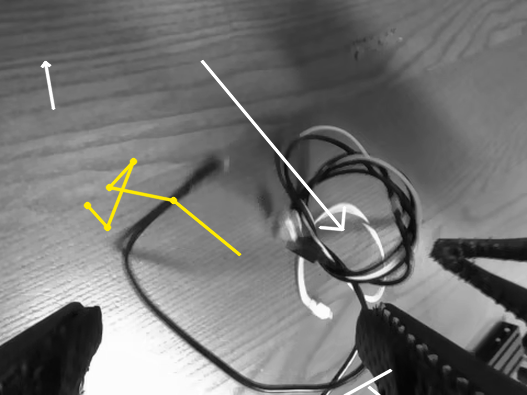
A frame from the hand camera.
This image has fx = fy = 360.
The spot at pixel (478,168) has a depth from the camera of 501 mm.
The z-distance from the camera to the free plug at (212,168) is 272 mm.
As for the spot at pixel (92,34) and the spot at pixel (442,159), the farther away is the spot at pixel (442,159).
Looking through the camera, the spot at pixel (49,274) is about 210 mm away.
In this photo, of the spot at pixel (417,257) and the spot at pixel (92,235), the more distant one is the spot at pixel (417,257).
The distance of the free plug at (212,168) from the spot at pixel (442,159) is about 313 mm.
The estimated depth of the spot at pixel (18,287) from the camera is 200 mm.
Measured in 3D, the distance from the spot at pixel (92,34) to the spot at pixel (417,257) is 397 mm.
